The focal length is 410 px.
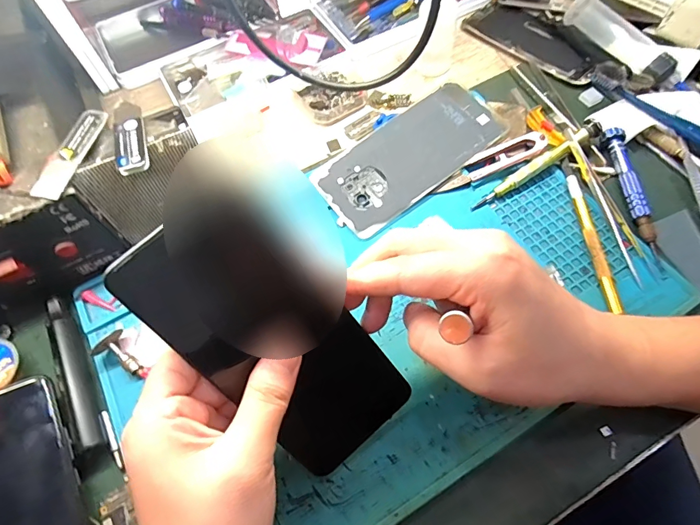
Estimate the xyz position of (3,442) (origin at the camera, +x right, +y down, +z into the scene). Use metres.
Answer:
(-0.204, 0.106, 0.244)

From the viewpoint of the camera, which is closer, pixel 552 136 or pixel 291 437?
pixel 291 437

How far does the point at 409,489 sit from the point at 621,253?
0.220 metres

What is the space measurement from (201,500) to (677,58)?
18.87 inches

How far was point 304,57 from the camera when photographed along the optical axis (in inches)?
16.19

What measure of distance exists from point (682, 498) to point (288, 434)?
19.25 inches

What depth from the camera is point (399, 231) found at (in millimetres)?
224

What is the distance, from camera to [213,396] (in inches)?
8.46

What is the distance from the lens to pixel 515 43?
42.7 centimetres

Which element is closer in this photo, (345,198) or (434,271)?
(434,271)

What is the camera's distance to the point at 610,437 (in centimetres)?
24.8

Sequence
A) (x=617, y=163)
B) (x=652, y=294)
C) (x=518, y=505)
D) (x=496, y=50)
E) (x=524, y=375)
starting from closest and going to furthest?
(x=524, y=375), (x=518, y=505), (x=652, y=294), (x=617, y=163), (x=496, y=50)

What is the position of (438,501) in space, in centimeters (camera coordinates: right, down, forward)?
(5.1, 13.8, 24.0)

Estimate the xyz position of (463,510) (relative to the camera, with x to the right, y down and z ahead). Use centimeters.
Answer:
(6.5, 14.2, 23.8)

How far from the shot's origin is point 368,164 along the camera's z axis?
13.48 inches

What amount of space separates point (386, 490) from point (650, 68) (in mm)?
410

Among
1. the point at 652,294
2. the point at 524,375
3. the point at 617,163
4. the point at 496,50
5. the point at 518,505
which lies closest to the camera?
the point at 524,375

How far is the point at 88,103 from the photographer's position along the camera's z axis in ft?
1.351

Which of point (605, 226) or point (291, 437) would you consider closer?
point (291, 437)

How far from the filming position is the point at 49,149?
0.273 meters

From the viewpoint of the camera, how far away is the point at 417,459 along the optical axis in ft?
0.818

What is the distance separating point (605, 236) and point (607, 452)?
0.496 ft

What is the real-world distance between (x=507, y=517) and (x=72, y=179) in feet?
1.074
